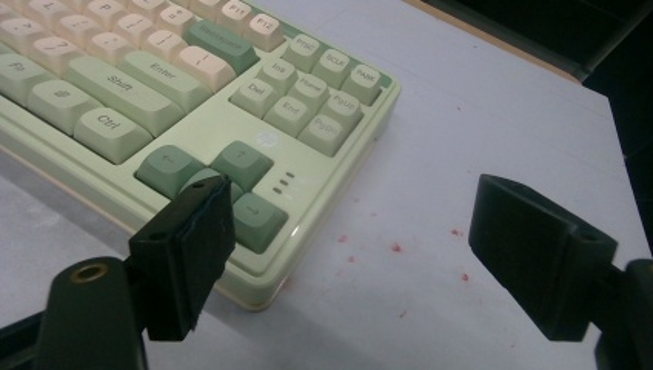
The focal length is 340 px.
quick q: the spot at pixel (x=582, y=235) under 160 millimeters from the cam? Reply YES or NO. YES
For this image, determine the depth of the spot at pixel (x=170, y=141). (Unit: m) 0.139 meters
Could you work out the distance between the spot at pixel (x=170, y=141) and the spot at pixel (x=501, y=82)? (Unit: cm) 30.3 centimeters
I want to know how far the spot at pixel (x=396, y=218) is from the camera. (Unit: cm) 17.7 centimeters
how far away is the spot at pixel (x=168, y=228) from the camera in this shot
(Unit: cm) 6.7 centimeters
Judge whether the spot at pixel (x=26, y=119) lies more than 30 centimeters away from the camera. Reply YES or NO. NO
